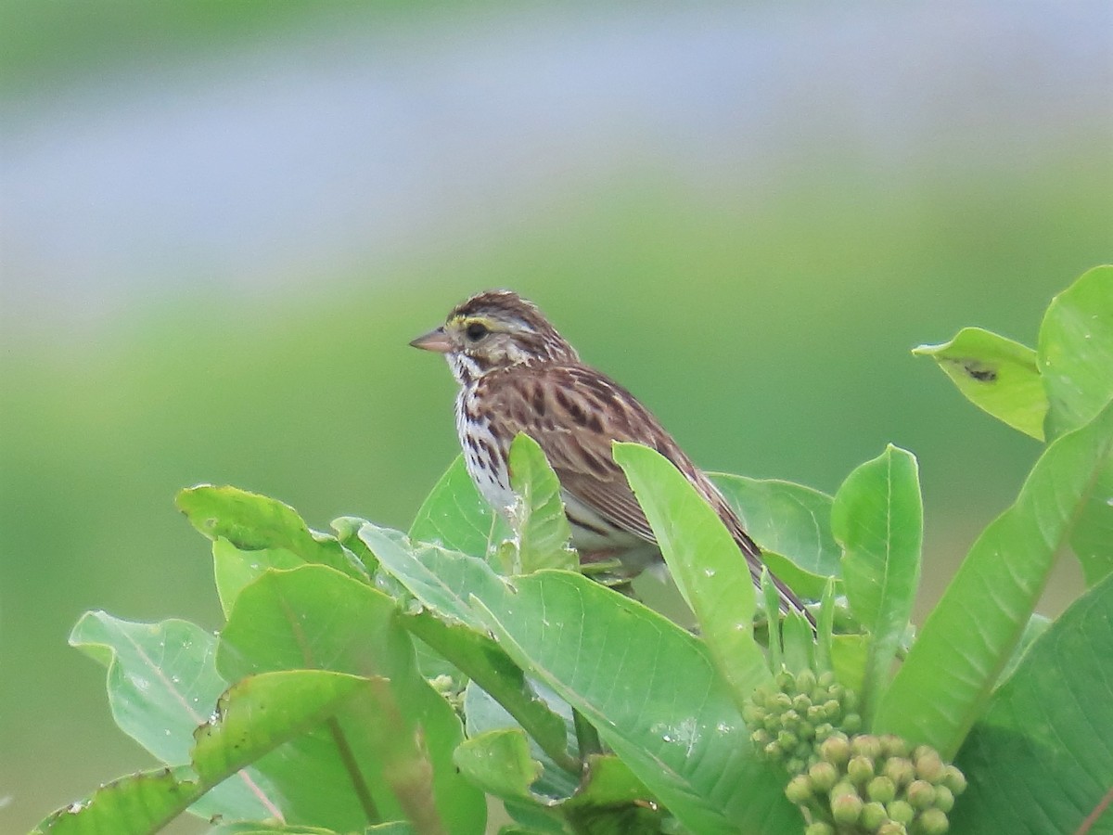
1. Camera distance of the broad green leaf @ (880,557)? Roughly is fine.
57 centimetres.
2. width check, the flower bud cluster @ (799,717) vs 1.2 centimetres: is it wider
Yes.
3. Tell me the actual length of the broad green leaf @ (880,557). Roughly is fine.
6 centimetres.
